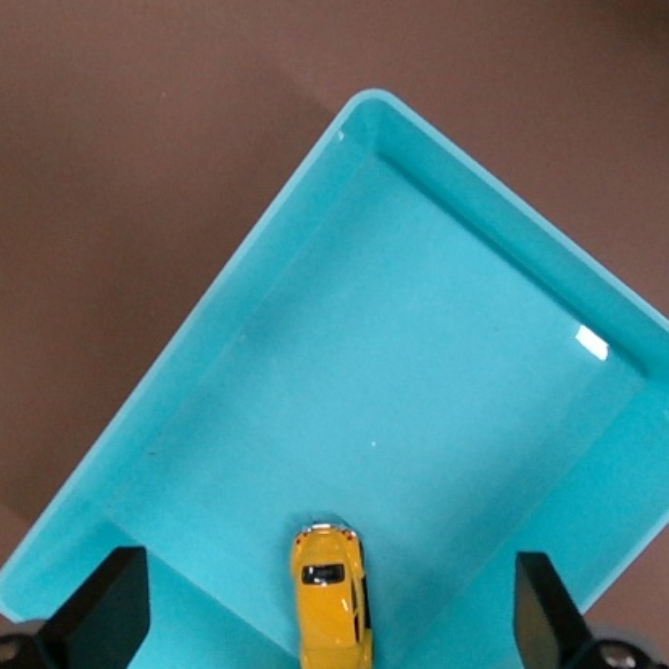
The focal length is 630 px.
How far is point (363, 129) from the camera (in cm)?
31.5
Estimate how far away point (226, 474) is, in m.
0.404
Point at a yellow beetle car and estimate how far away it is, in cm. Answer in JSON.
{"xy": [336, 650], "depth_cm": 38.2}
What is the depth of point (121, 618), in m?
0.135
